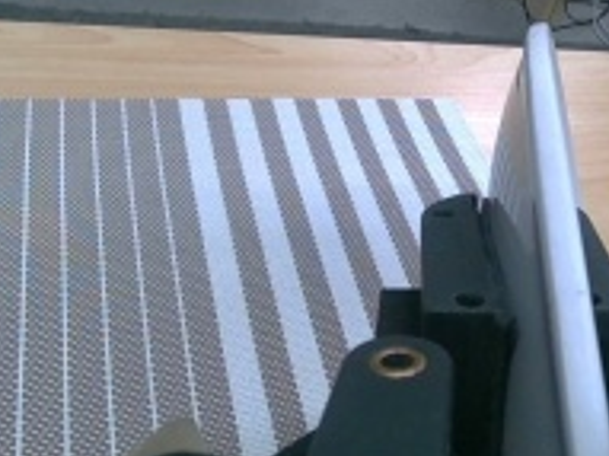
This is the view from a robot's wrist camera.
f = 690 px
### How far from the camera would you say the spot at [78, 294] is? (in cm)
26.4 cm from the camera.

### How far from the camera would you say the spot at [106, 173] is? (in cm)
30.6 cm from the camera.

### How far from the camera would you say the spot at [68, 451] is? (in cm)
22.5 cm from the camera.

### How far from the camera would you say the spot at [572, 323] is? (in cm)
7.1 cm from the camera.

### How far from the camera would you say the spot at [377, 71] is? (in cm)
39.1 cm from the camera.

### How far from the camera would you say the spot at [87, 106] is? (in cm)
33.2 cm from the camera.

